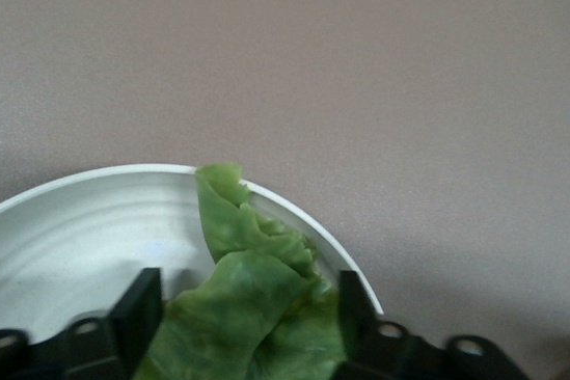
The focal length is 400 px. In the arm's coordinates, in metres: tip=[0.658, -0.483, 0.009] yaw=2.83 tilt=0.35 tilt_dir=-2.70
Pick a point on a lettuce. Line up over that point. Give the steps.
Lettuce: at (252, 298)
Spot straight below the gripper: (250, 297)
Gap right in the image ≈ -0.002 m
Gap up in the image ≈ 0.004 m
Image right, in the arm's axes = (cos(yaw), sin(yaw)) = (cos(2.83), sin(2.83)) = (-0.952, 0.307)
Image up, in the arm's axes = (-sin(yaw), cos(yaw)) = (-0.307, -0.952)
Move = gap right × image right + gap up × image up = -0.002 × (-0.952, 0.307) + 0.004 × (-0.307, -0.952) = (0.001, -0.004) m
New position = tip + move = (0.658, -0.483) + (0.001, -0.004) = (0.659, -0.487) m
Length of the move = √(0.001² + (-0.004)²) = 0.004 m
Lined up before moving (within 0.02 m)? 0.004 < 0.02, so yes
